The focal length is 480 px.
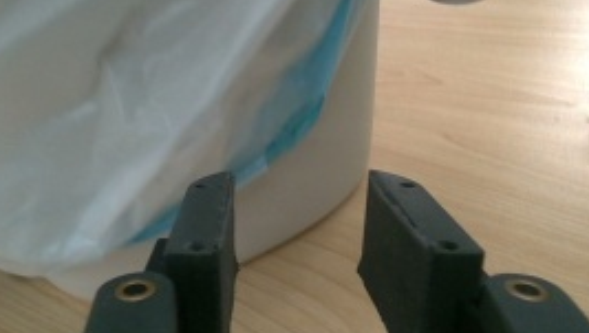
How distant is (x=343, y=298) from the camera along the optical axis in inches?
7.78

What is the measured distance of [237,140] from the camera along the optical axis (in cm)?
14.1

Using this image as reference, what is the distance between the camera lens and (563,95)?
28.3 cm

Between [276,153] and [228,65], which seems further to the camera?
[276,153]

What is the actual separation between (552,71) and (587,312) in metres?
0.17

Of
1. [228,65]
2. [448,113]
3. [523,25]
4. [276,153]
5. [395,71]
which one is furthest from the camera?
[523,25]

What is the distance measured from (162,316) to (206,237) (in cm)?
1.7

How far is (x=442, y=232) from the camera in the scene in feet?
0.26

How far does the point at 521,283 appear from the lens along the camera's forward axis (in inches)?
2.88

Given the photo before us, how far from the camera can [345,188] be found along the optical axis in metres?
0.23

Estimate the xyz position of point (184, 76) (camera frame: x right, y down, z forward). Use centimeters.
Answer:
(-2.9, -2.4, 12.6)

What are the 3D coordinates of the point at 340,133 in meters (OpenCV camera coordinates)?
(0.019, -0.014, 0.205)

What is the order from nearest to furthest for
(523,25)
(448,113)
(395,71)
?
1. (448,113)
2. (395,71)
3. (523,25)

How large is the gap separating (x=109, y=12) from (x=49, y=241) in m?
0.08

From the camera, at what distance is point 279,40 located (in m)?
0.13

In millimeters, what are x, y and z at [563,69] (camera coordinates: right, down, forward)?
(161, -58, 303)

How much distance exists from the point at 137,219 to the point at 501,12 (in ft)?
1.07

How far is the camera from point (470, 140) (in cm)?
26.2

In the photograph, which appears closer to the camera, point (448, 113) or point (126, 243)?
point (126, 243)

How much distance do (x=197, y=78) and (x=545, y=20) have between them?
31.2cm

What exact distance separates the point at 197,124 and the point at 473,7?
32.0 centimetres

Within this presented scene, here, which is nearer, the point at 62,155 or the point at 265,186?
the point at 62,155

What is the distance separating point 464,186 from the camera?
0.24m
